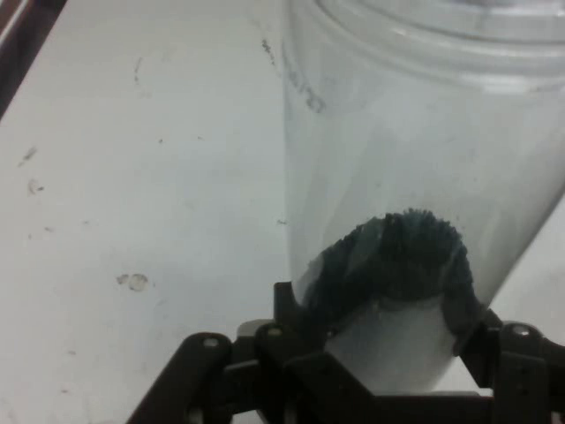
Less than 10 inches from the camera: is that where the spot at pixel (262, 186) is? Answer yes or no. No
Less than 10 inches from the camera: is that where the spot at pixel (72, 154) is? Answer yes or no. No
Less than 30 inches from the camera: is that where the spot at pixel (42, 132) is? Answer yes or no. Yes
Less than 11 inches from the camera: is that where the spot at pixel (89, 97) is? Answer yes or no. No
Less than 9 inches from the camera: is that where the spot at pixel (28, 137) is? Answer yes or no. No
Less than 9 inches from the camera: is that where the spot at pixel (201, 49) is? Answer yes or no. No
